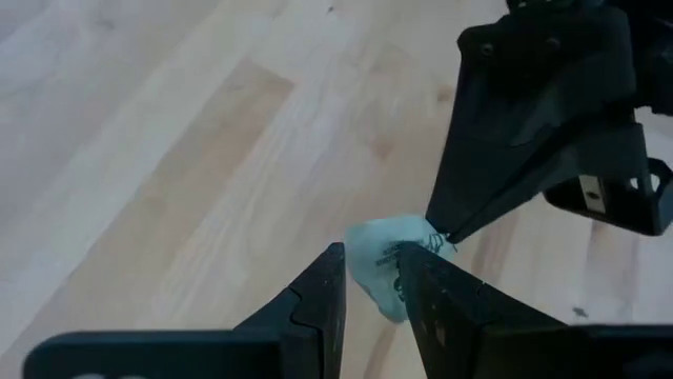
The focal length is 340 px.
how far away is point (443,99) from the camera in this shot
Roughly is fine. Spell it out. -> Twelve inches
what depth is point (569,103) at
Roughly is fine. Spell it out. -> Five inches
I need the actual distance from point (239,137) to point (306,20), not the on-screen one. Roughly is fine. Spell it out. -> Five inches
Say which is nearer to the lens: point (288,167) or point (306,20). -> Point (288,167)
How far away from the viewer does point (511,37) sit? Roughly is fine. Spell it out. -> Five inches
